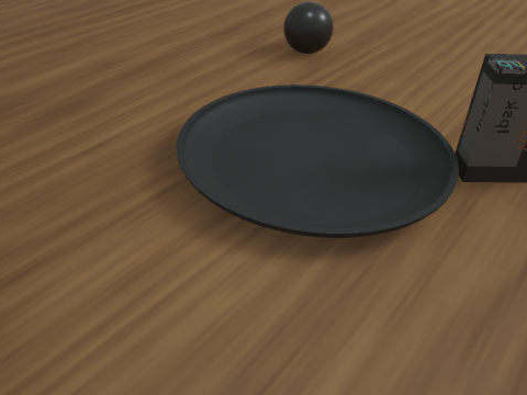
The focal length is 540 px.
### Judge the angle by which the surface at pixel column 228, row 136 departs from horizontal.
Approximately 1°.

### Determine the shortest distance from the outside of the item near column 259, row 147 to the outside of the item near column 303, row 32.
Approximately 79mm.

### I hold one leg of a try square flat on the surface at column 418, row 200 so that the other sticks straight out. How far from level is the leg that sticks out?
Approximately 71°.

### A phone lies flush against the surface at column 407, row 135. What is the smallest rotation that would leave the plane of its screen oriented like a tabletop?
Approximately 21°.

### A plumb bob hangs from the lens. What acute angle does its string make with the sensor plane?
Approximately 36°.

